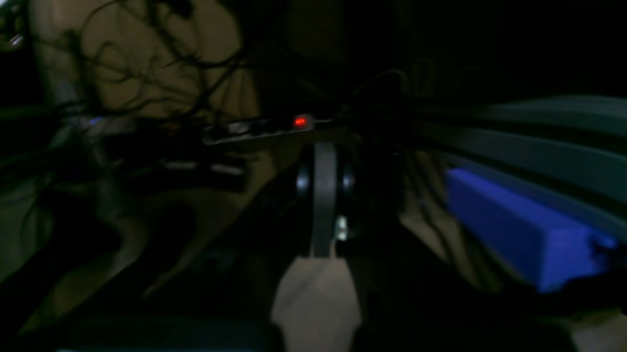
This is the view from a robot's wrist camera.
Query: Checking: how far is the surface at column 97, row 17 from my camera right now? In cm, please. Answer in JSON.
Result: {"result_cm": 21.7}
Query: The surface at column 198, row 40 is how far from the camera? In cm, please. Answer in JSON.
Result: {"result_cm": 22.4}
